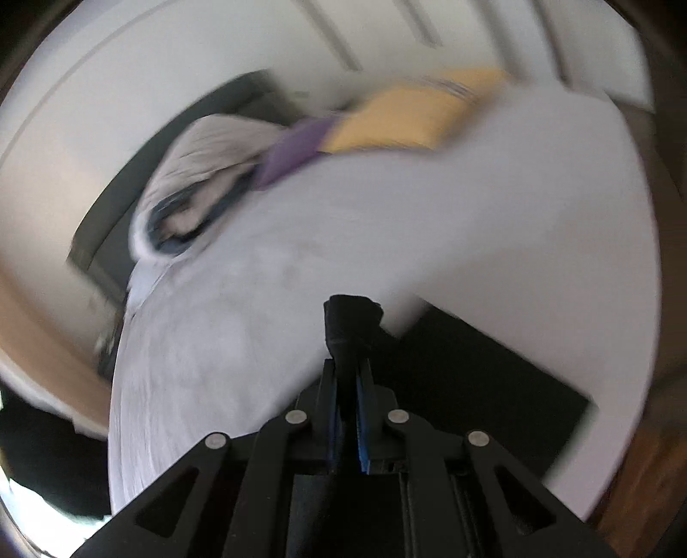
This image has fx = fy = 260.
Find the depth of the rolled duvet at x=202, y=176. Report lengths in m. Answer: It's roughly 0.867 metres from the lens.
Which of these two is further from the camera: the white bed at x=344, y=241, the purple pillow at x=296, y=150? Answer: The more distant is the purple pillow.
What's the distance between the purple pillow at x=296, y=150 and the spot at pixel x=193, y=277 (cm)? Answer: Around 56.0 centimetres.
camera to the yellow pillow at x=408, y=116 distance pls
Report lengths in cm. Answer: The yellow pillow at x=408, y=116 sits about 47.1 centimetres away.
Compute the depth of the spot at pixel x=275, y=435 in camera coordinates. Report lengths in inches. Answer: I'd estimate 2.8 inches.
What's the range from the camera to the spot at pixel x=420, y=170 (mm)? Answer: 445 millimetres from the camera.
